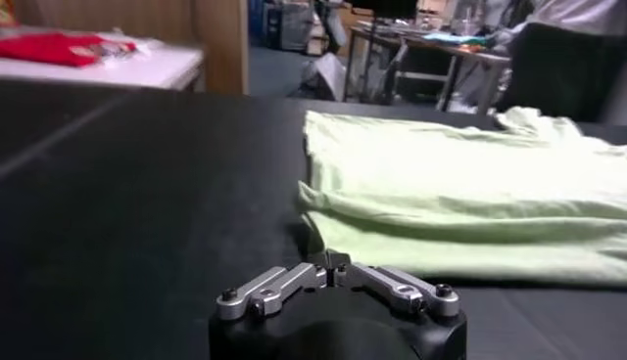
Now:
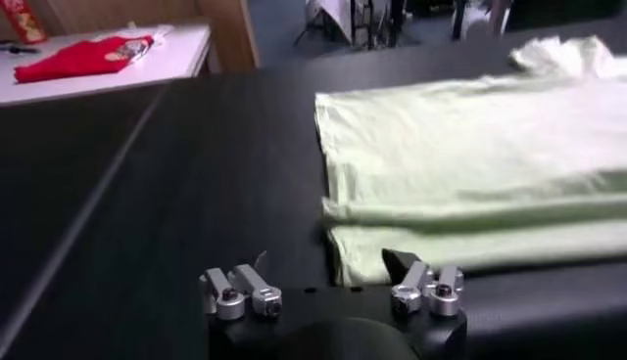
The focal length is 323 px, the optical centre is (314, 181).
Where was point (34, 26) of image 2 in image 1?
[7, 10]
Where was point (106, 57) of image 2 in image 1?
[71, 49]
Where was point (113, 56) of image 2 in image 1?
[80, 50]
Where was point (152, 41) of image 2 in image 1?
[134, 49]
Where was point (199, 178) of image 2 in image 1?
[130, 201]
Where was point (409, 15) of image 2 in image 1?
[398, 96]
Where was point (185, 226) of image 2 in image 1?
[77, 271]
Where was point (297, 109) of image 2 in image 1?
[284, 142]
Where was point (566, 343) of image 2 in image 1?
out of view
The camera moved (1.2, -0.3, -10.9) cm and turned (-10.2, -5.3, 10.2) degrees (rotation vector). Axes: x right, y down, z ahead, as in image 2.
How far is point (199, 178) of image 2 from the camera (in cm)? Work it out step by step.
In image 1: (130, 201)
Lens distortion: small
Corrected for the turn = (130, 201) rotated by (10.2, 5.3, -10.2) degrees = (169, 172)
Disparity in x = 169 - 199 = -30 px
Pixels from centre = 169 - 314 = -145 px
Depth = (focal length · move right - pixels from centre · move ahead) / disparity = (323 · 1.2 - (-145) · (-10.9)) / (-30) = (387.6 - 1580.5) / (-30) = -1192.9 / (-30) = 39.8 cm
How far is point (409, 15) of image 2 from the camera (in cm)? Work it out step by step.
In image 1: (398, 96)
Lens distortion: small
Corrected for the turn = (398, 96) rotated by (10.2, 5.3, -10.2) degrees = (414, 9)
Disparity in y = 9 - 15 = -6 px, too small to triangulate
Estimated depth ≈ 371.2 cm
